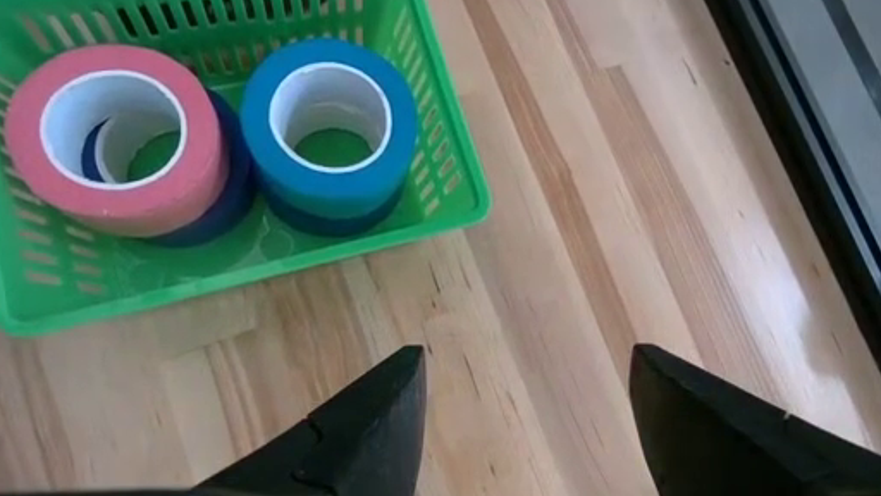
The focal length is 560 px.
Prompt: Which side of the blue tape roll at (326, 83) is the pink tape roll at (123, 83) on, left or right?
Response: left

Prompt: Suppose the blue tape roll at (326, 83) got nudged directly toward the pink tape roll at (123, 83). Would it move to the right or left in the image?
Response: left

